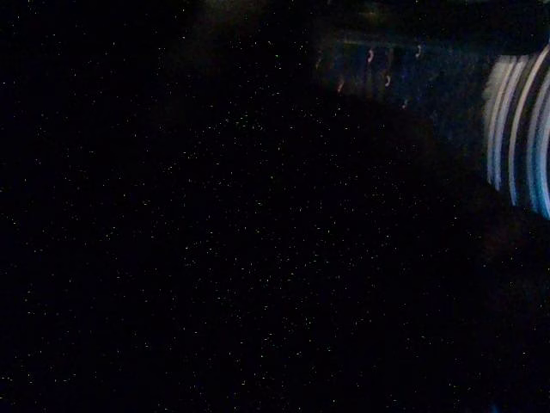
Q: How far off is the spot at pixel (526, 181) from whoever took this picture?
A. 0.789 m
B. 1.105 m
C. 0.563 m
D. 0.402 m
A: D
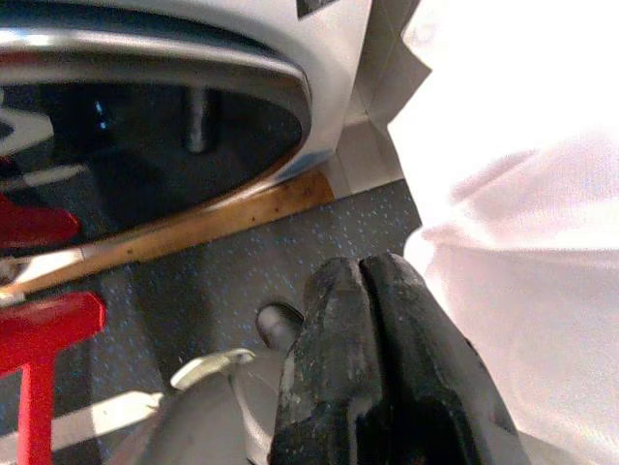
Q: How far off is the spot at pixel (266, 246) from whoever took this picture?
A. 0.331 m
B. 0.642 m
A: B
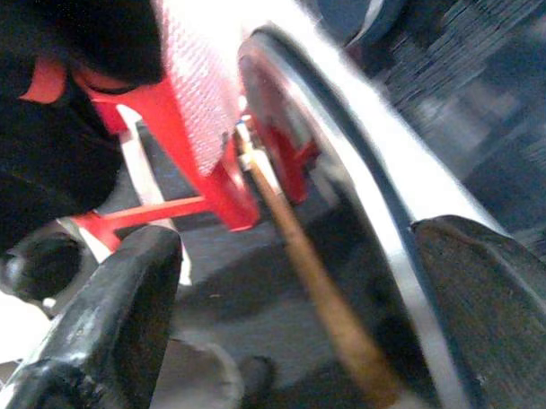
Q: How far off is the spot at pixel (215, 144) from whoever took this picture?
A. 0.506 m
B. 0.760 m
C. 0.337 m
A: A
